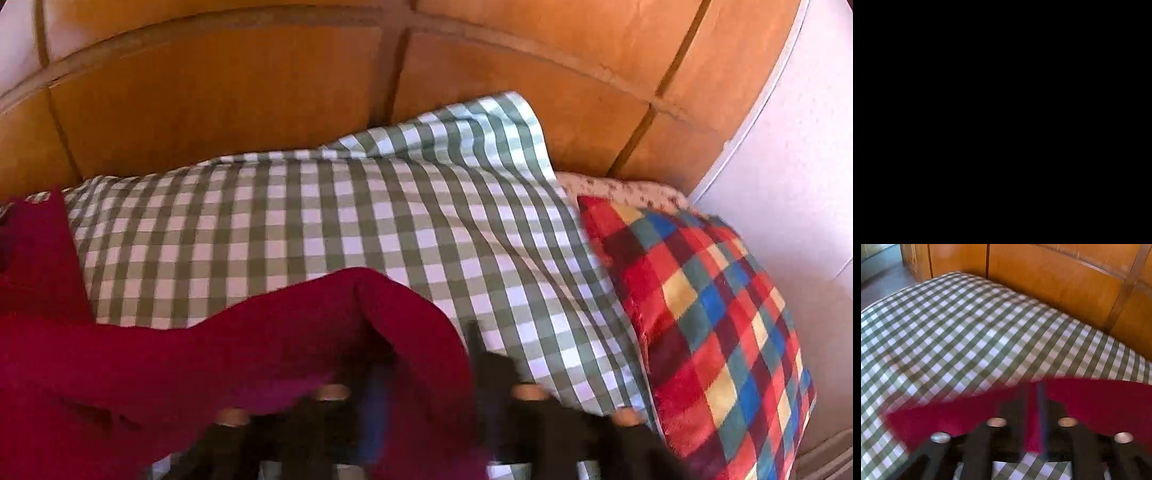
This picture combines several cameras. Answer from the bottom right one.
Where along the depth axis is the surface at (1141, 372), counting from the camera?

0.298 m or so.

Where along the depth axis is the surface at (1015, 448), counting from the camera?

0.071 m or so.

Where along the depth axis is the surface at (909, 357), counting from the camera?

0.308 m or so.

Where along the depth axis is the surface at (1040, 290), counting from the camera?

0.484 m or so.

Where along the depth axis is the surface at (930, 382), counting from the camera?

0.286 m or so.

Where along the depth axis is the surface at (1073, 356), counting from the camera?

0.329 m or so.

